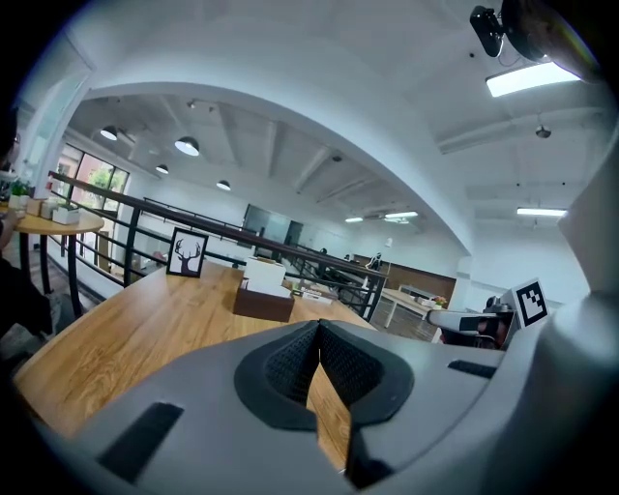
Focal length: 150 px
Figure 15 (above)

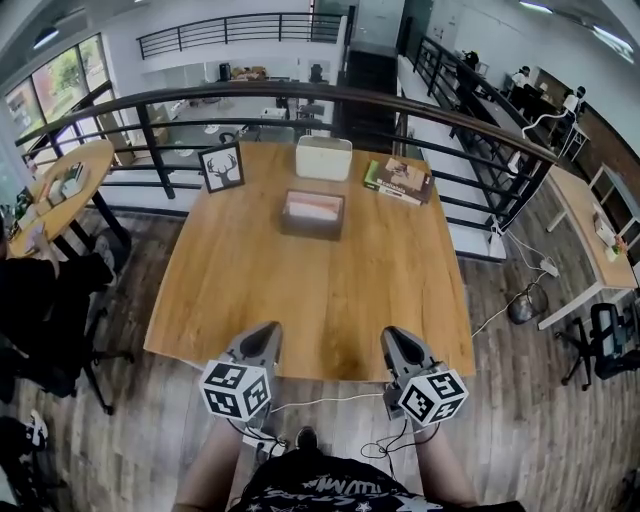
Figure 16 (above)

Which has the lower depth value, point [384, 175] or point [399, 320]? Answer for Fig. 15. Comparing how far point [384, 175] and point [399, 320] are from the camera, the nearer is point [384, 175].
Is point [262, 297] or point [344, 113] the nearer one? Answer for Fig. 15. Of point [262, 297] and point [344, 113], nearest the camera position is point [262, 297].
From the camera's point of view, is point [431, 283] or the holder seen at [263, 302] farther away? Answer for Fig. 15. Of the holder seen at [263, 302] and point [431, 283], the more distant from the viewpoint is point [431, 283].
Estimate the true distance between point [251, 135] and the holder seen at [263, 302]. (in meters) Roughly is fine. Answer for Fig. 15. The Euclidean distance from point [251, 135] to the holder seen at [263, 302] measures 4.8 m.
